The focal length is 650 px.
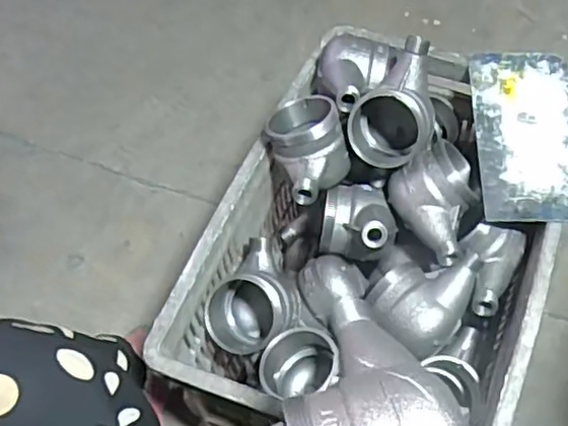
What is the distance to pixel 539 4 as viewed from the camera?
1.364 metres

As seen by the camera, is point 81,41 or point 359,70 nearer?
point 359,70

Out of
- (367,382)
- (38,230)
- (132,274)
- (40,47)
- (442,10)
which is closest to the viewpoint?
(367,382)

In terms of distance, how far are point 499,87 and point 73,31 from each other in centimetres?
108.8

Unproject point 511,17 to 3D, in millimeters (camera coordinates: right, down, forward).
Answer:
(486, -418, 1353)

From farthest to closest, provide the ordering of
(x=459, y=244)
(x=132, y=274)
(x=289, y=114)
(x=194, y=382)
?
(x=132, y=274) → (x=289, y=114) → (x=459, y=244) → (x=194, y=382)

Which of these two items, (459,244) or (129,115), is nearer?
(459,244)

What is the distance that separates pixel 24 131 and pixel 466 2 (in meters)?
0.960

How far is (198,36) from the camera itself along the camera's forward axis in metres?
1.431

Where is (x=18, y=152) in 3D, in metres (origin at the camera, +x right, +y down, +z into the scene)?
(-0.514, -0.117, 1.341)

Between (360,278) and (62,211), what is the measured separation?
67.6cm

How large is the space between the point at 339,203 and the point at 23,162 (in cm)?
80.7

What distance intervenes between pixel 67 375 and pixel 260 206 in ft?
1.350

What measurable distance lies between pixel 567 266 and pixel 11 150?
1065mm

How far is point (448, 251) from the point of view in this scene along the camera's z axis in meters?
0.681

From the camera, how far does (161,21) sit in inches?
58.47

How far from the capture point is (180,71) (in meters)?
1.383

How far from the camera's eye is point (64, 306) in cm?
109.9

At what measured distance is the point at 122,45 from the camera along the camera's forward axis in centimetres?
146.0

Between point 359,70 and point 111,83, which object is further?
point 111,83

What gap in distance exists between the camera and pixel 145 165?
49.26 inches

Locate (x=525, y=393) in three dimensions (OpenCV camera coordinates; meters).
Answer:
(0.337, 0.252, 0.872)

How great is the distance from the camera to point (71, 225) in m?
1.203
